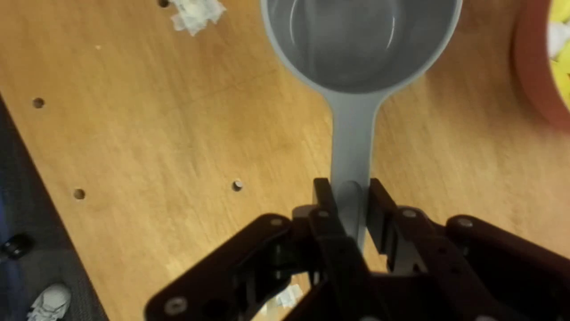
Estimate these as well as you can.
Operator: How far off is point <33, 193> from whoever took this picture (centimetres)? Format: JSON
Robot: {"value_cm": 99.7}
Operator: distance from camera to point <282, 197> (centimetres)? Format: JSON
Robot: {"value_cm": 28.6}
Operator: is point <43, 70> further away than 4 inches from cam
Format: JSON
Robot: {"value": true}
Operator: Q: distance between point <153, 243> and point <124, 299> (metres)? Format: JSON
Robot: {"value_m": 0.058}
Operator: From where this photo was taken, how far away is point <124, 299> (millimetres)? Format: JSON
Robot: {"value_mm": 291}
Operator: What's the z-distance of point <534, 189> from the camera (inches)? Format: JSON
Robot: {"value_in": 11.7}
